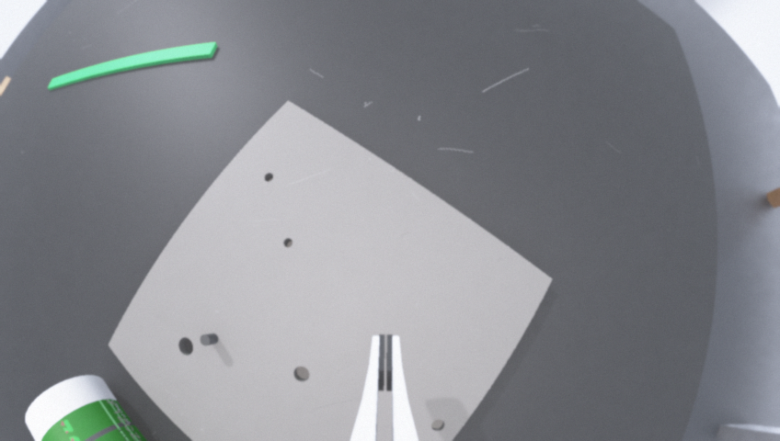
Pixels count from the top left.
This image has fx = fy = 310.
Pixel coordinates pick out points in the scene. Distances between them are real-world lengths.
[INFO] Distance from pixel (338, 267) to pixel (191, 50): 7.4 inches
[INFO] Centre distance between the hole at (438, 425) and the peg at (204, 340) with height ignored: 4.3 inches
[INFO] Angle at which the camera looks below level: 74°
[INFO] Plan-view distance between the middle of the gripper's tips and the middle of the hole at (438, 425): 1.9 inches
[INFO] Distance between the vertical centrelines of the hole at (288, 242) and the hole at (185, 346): 2.9 inches
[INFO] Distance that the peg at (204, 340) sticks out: 0.4 inches
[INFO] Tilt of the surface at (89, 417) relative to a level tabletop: 70°
